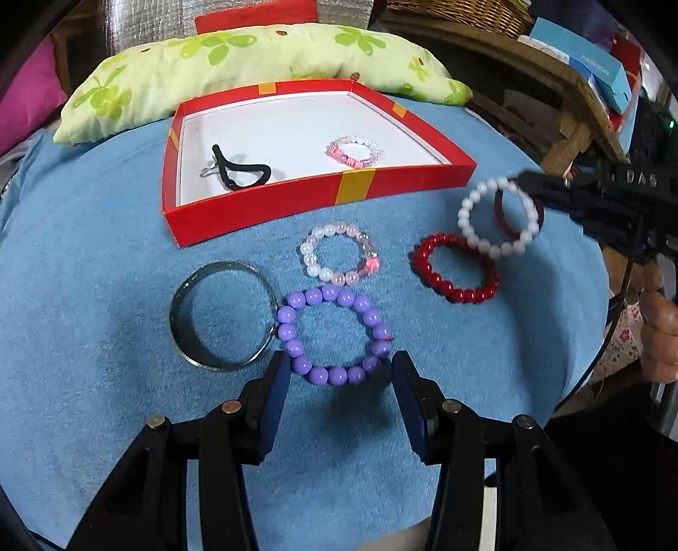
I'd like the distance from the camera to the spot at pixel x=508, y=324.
15.7 centimetres.

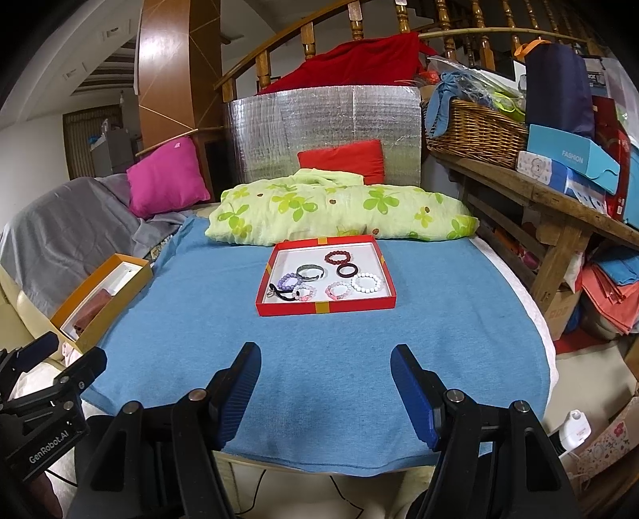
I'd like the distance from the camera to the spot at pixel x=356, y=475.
30.6 centimetres.

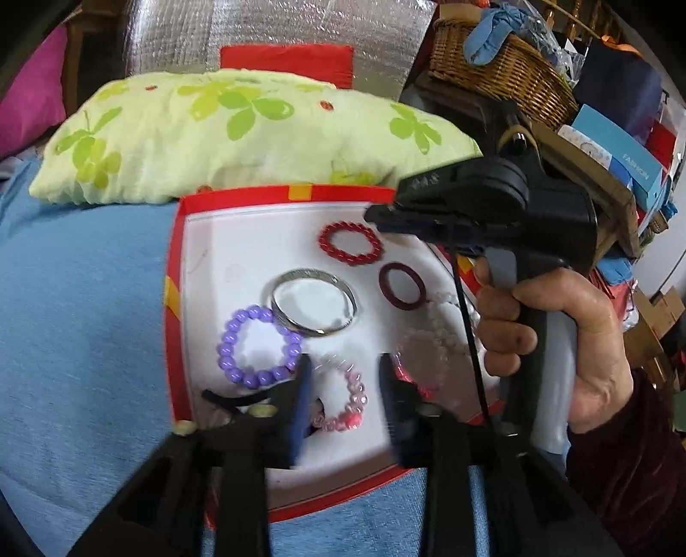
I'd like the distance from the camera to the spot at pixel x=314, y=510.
9.2 centimetres.

